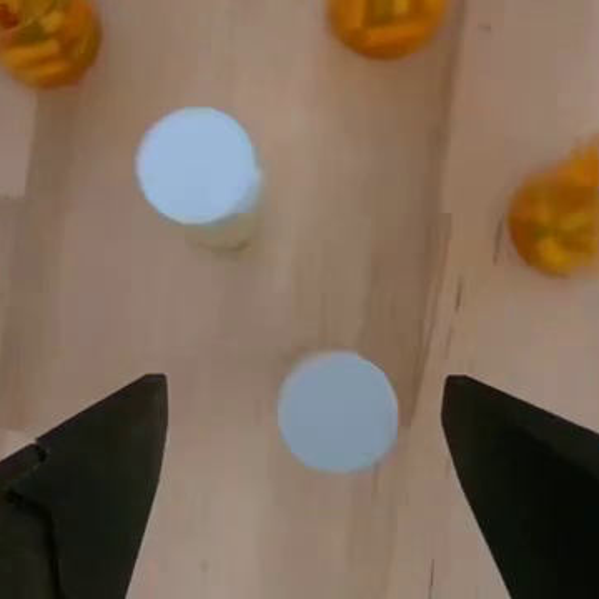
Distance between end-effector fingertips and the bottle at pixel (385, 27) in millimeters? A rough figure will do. 123
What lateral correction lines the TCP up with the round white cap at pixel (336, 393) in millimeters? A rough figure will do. 5 right
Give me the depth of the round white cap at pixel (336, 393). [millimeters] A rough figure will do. 116
